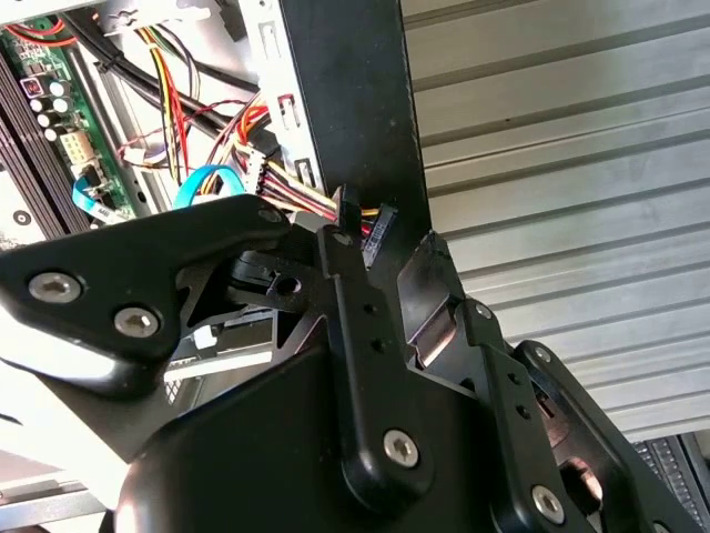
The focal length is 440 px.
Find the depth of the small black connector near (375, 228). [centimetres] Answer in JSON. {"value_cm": 14.9}
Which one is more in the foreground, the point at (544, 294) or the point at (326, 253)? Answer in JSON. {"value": "point at (326, 253)"}
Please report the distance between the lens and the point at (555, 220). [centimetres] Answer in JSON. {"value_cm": 35.8}
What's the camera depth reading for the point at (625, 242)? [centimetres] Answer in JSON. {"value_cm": 37.1}
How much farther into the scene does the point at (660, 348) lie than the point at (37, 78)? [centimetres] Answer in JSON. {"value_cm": 15.5}
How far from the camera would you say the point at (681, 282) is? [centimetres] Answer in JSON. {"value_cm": 39.2}
